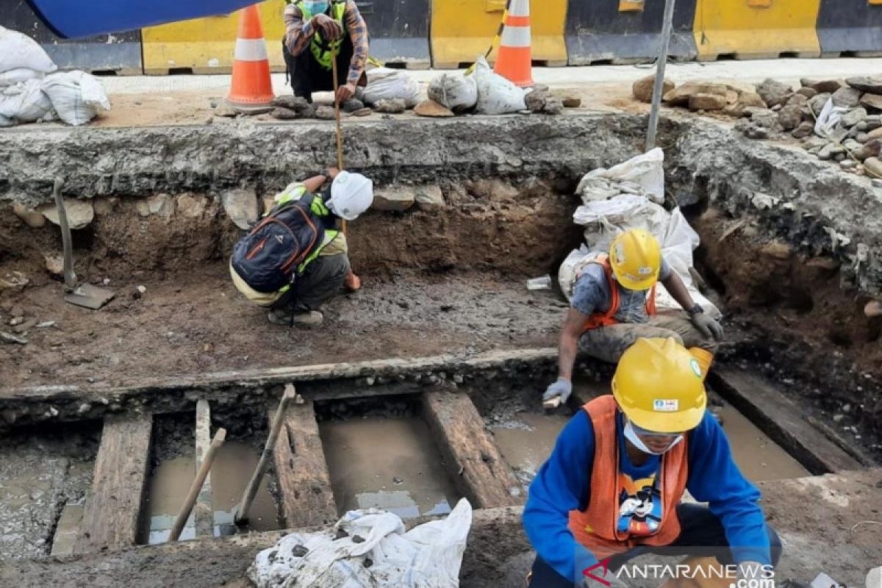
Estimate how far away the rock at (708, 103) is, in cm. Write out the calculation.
Edges: (688, 101), (728, 102)
Physical size ≈ 30.0 cm
Size in pixels = √((728 - 688)² + (102 - 101)²) = 40 px
Focal length ≈ 860 px
Distance = focal length · physical size / size in pixels = 860 · 30.0 / 40 = 645.0 cm
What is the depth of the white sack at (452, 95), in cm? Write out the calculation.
Edges: (426, 92), (477, 92)
Physical size ≈ 36.5 cm
Size in pixels = 477 - 426 = 51 px
Distance = focal length · physical size / size in pixels = 860 · 36.5 / 51 = 615.5 cm
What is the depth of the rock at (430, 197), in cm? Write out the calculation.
Edges: (414, 197), (443, 197)
Physical size ≈ 19.9 cm
Size in pixels = 443 - 414 = 29 px
Distance = focal length · physical size / size in pixels = 860 · 19.9 / 29 = 590.1 cm
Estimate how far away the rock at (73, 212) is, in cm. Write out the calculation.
Edges: (41, 209), (94, 217)
Physical size ≈ 33.7 cm
Size in pixels = √((94 - 41)² + (217 - 209)²) = 54 px
Distance = focal length · physical size / size in pixels = 860 · 33.7 / 54 = 536.7 cm
